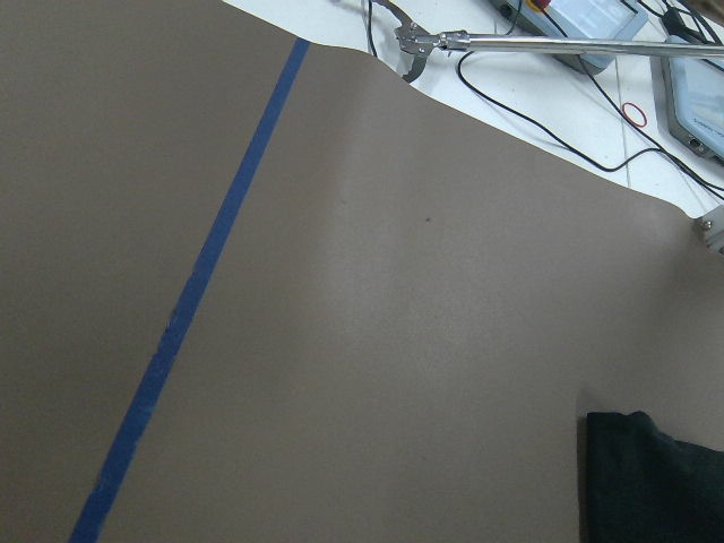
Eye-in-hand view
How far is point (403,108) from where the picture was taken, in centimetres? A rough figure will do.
Approximately 40 cm
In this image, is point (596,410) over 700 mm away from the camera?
No
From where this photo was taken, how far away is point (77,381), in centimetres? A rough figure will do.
Approximately 24 cm
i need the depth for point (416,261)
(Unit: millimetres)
Approximately 334 mm
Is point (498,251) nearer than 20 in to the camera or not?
Yes
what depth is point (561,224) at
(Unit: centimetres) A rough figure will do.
Approximately 40 cm
